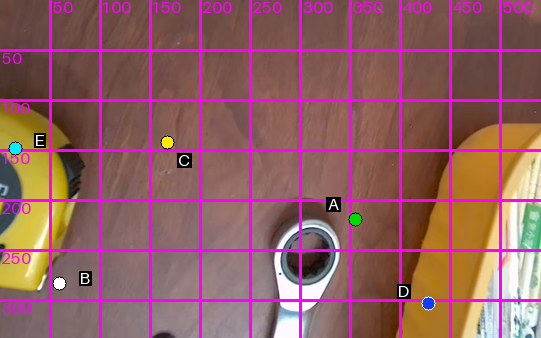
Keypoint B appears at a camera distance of 7.6 inches.
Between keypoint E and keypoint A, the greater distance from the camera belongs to keypoint A.
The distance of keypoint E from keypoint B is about 2.4 inches.
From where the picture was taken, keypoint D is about 7.6 inches away.
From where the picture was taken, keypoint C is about 7.4 inches away.
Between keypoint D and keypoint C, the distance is 5.5 inches.
